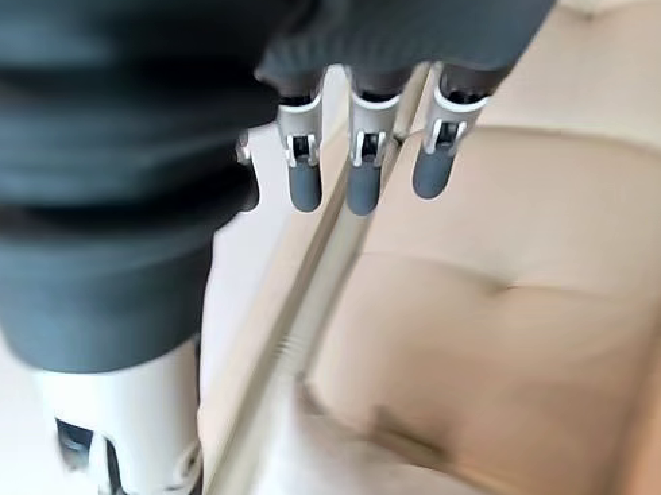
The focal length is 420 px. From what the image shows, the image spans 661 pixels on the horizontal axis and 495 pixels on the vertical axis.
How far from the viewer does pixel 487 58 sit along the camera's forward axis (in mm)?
85

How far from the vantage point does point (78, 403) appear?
0.201ft

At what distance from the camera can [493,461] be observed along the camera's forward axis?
40.7cm

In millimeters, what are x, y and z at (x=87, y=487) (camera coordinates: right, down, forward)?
(-44, 43, 69)

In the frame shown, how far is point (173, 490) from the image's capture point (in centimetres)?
8.3

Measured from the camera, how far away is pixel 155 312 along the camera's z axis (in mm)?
61

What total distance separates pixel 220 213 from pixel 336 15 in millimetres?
35

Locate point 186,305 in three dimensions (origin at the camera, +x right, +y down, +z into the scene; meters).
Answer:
(-0.023, 0.009, 0.066)

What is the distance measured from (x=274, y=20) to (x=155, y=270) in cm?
3.8

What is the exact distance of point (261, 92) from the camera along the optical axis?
0.204 feet

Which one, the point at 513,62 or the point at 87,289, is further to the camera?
the point at 513,62

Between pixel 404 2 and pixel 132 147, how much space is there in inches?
1.86

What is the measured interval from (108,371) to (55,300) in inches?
0.54

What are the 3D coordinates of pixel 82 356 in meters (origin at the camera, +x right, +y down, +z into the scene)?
(-0.036, 0.016, 0.058)

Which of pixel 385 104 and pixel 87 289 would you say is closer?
pixel 87 289

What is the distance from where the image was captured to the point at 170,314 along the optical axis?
0.063 m

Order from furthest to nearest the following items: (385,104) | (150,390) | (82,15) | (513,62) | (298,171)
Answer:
(298,171)
(385,104)
(513,62)
(150,390)
(82,15)

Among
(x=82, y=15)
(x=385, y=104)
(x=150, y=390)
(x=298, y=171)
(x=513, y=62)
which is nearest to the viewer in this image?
(x=82, y=15)

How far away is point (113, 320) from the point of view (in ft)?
0.189

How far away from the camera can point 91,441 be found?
6.5 centimetres

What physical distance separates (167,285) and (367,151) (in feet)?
0.397

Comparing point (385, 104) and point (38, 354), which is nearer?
point (38, 354)

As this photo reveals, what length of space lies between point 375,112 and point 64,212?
11.2 cm
